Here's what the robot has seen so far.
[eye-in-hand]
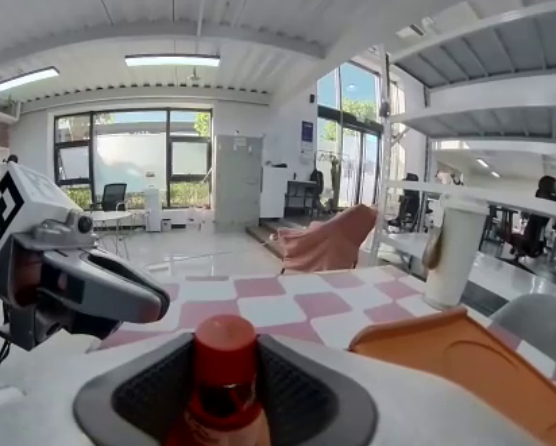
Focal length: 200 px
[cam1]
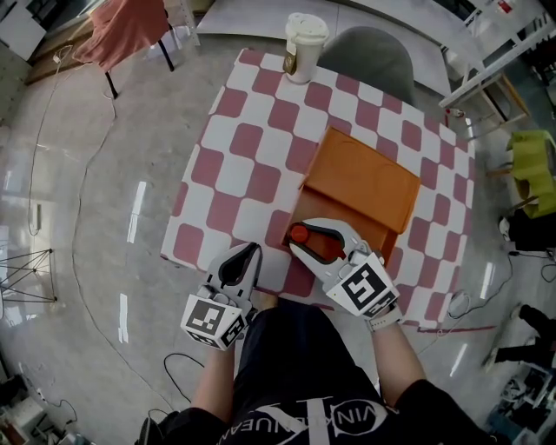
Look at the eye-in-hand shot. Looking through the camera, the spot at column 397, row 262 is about 1.74 m away.
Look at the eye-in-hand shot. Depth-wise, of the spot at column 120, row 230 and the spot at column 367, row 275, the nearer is the spot at column 367, row 275.
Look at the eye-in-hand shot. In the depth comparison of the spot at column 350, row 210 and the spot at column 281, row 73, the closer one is the spot at column 350, row 210.
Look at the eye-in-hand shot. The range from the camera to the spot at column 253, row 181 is 3.88 m.
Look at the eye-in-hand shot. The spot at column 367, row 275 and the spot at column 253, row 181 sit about 3.61 m from each other.
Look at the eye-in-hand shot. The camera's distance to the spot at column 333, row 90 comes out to 4.90 m.
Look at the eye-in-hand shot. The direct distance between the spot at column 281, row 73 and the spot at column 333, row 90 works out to 2.33 m.
